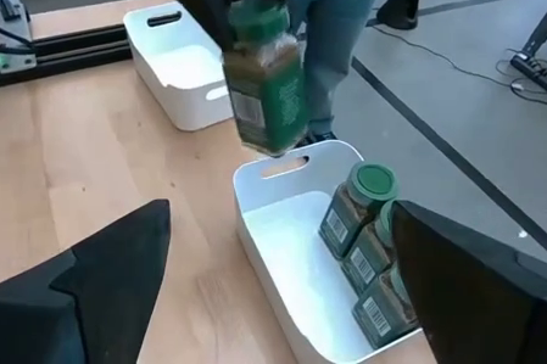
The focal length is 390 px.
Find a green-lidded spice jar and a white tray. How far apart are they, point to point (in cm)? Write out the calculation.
Green-lidded spice jar: at (367, 191), depth ≈ 34.0 cm
White tray: at (177, 54), depth ≈ 63.3 cm
Difference across the image ≈ 28.4 cm
Depth difference = 63.3 - 34.0 = 29.3 cm
Straight-line distance = sqrt(difference across the image^2 + depth difference^2) = sqrt(28.4^2 + 29.3^2) = 40.8 cm
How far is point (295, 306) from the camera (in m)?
0.376
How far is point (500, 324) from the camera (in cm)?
6.7
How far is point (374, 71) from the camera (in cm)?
201.1
